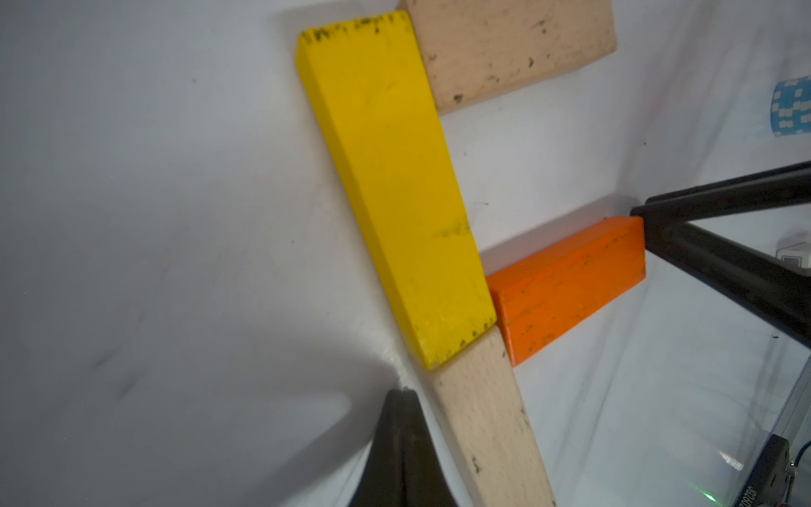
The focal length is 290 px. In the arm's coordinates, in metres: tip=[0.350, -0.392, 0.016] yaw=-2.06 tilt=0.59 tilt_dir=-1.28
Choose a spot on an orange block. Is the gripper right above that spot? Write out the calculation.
Orange block: pixel (570, 279)
Going straight down, the gripper lands at: (399, 404)
Error right in the picture ≈ 0.066 m
Error up in the picture ≈ 0.037 m
Picture right, in the arm's axes = (cos(yaw), sin(yaw)) = (cos(-2.06), sin(-2.06)) = (-0.470, -0.883)
Picture up, in the arm's axes = (-sin(yaw), cos(yaw)) = (0.883, -0.470)
Move = error right × picture right + error up × picture up = 0.066 × (-0.470, -0.883) + 0.037 × (0.883, -0.470) = (0.002, -0.076) m
New position = tip + move = (0.350, -0.392) + (0.002, -0.076) = (0.352, -0.468) m
Length of the move = √(0.002² + (-0.076)²) = 0.076 m
Lined up (within 0.02 m)? 0.076 ≥ 0.02, so no
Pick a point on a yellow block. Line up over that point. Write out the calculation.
Yellow block: pixel (359, 62)
Going straight down, the gripper lands at: (399, 404)
Error right in the picture ≈ -0.019 m
Error up in the picture ≈ 0.093 m
Picture right, in the arm's axes = (cos(yaw), sin(yaw)) = (cos(-2.06), sin(-2.06)) = (-0.470, -0.883)
Picture up, in the arm's axes = (-sin(yaw), cos(yaw)) = (0.883, -0.470)
Move = error right × picture right + error up × picture up = -0.019 × (-0.470, -0.883) + 0.093 × (0.883, -0.470) = (0.091, -0.027) m
New position = tip + move = (0.350, -0.392) + (0.091, -0.027) = (0.441, -0.419) m
Length of the move = √(0.091² + (-0.027)²) = 0.095 m
Already lined up (within 0.02 m)? 0.095 ≥ 0.02, so no
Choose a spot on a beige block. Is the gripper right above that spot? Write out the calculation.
Beige block: pixel (494, 46)
Going straight down, the gripper lands at: (399, 404)
Error right in the picture ≈ 0.023 m
Error up in the picture ≈ 0.106 m
Picture right, in the arm's axes = (cos(yaw), sin(yaw)) = (cos(-2.06), sin(-2.06)) = (-0.470, -0.883)
Picture up, in the arm's axes = (-sin(yaw), cos(yaw)) = (0.883, -0.470)
Move = error right × picture right + error up × picture up = 0.023 × (-0.470, -0.883) + 0.106 × (0.883, -0.470) = (0.083, -0.070) m
New position = tip + move = (0.350, -0.392) + (0.083, -0.070) = (0.433, -0.462) m
Length of the move = √(0.083² + (-0.070)²) = 0.109 m
Lined up (within 0.02 m)? 0.109 ≥ 0.02, so no
